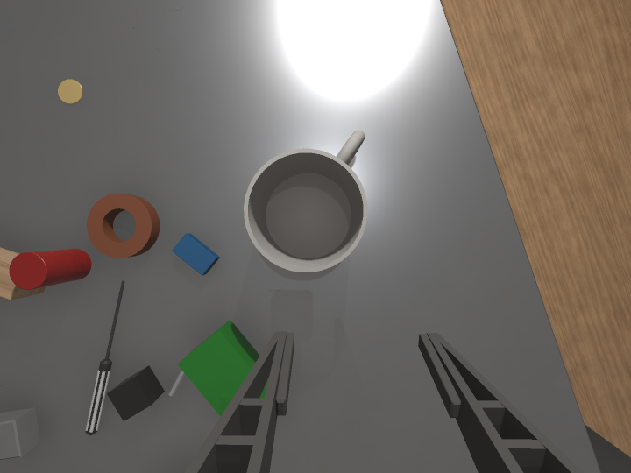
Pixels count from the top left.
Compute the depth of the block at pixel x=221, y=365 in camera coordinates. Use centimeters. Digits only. 33.6
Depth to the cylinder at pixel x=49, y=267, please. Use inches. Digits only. 12.5
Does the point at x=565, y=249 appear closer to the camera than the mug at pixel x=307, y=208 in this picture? Nope.
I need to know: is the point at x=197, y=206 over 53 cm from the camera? Nope.
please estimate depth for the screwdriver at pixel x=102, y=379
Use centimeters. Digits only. 36.8
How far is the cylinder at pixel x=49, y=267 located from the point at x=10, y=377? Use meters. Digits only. 0.154
